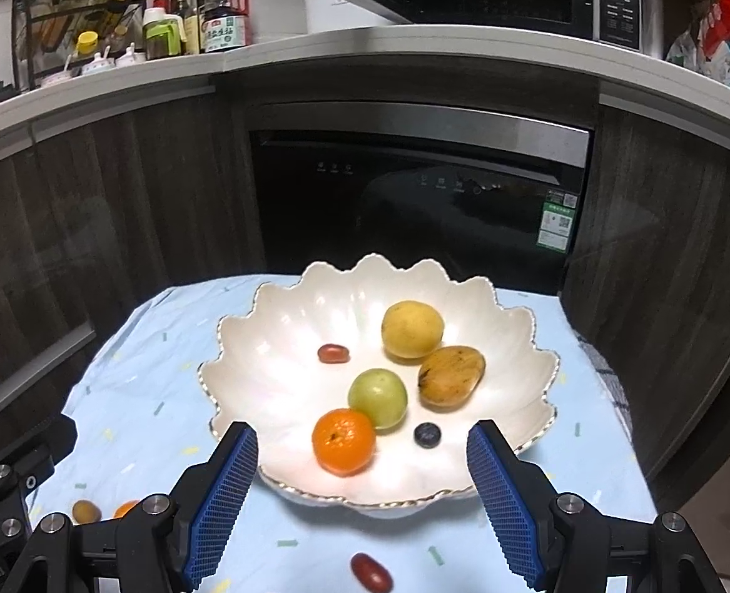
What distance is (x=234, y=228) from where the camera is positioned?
0.776 metres

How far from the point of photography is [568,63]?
1.115 ft

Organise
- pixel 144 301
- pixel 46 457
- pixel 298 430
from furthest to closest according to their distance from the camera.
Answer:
pixel 144 301
pixel 298 430
pixel 46 457

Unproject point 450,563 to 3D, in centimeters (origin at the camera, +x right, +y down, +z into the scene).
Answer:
(5.7, 17.4, 20.5)

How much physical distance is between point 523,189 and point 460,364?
0.954 ft

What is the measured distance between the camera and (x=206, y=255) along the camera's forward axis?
728 mm

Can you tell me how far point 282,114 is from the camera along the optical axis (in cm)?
61.3

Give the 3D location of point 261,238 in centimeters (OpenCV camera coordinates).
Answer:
(-21.8, -12.6, 79.7)

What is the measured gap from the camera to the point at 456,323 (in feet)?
1.243

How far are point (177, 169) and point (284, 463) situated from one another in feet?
1.864

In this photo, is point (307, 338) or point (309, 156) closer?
point (307, 338)

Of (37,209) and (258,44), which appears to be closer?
(37,209)

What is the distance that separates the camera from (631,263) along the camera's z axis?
434mm

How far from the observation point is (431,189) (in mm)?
551

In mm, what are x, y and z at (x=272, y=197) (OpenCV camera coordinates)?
(-180, -194, 725)

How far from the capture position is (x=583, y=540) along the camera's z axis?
57mm

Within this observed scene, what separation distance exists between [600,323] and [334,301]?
0.395 m

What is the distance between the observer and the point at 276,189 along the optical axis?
708mm

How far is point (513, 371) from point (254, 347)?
23.3 centimetres

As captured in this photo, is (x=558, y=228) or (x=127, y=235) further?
(x=127, y=235)

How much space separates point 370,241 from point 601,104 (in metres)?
0.430

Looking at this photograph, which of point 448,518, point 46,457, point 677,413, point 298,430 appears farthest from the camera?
point 677,413

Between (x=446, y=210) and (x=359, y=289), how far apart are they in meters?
0.229
